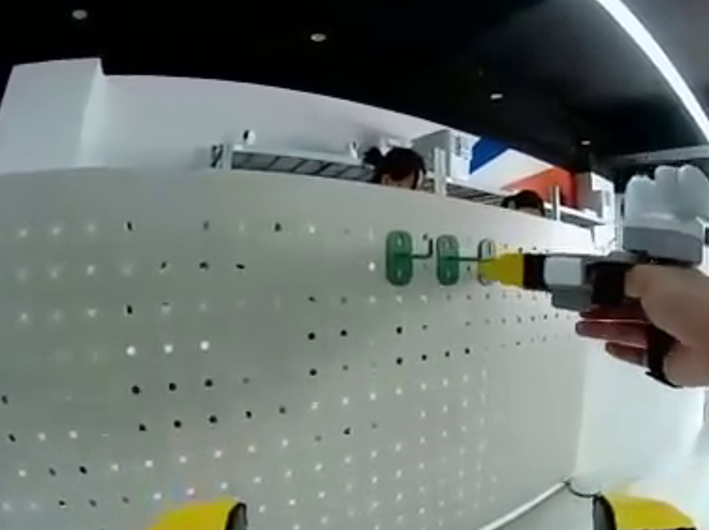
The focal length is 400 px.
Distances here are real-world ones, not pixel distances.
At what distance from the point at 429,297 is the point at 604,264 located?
0.486 ft

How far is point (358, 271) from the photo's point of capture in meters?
0.302

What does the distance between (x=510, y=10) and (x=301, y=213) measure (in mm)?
2750

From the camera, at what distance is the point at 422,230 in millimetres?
332

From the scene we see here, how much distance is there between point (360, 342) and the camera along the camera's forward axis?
11.85 inches

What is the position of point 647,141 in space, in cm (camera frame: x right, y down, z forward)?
(331.2, -159.6, 356.9)

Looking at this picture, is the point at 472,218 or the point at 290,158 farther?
the point at 290,158

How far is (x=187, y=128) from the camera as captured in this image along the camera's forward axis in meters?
2.558

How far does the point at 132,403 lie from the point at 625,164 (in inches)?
213.98

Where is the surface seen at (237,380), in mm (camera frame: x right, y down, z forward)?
(-81, 76, 255)

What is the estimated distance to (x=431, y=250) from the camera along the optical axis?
0.336 meters

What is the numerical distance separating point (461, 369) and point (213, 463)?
23.4 centimetres

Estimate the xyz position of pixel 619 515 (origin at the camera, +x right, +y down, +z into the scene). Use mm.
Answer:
(65, 61, 68)

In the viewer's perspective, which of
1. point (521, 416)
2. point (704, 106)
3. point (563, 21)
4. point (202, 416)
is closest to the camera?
point (202, 416)

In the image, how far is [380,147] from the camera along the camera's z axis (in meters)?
2.834

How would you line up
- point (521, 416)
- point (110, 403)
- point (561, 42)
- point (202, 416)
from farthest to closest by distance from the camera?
1. point (561, 42)
2. point (521, 416)
3. point (202, 416)
4. point (110, 403)

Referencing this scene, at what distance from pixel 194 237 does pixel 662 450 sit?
76.3 cm

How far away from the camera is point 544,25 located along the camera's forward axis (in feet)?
7.363

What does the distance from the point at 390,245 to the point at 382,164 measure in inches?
54.87

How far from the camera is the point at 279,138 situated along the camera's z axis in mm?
2869

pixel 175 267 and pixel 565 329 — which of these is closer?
pixel 175 267

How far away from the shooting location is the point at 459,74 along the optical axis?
2.889m

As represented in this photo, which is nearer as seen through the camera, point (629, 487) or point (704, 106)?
point (629, 487)
